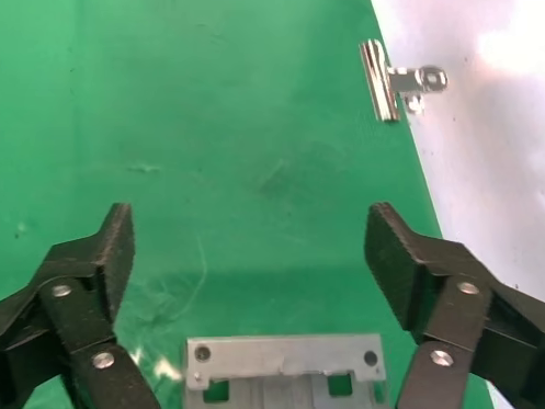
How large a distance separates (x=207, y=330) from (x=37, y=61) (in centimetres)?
22.0

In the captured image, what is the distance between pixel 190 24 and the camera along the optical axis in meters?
0.37

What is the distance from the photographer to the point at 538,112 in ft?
1.94

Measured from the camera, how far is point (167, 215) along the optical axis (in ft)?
0.99

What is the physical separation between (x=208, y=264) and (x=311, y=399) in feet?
0.32

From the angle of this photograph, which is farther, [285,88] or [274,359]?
[285,88]

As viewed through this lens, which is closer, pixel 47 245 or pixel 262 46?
pixel 47 245

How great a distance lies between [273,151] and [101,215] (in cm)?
12.7

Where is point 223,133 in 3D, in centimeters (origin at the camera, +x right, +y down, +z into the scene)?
(-3.6, -5.0, 33.7)

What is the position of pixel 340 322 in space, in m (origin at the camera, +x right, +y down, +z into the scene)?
(0.042, 0.074, 0.304)

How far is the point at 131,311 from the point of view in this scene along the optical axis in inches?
10.75

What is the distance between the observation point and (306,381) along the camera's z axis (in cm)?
27.9

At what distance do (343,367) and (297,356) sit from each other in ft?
0.09

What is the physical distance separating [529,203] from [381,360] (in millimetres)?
327

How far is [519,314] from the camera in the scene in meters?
0.11

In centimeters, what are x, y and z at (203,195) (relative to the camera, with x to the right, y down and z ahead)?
(-4.6, -0.6, 31.4)

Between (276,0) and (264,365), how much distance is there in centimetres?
29.3

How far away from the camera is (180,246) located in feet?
0.97

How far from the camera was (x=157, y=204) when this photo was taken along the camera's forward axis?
303 mm

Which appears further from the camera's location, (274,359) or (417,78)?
(417,78)

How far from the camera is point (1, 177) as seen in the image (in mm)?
283
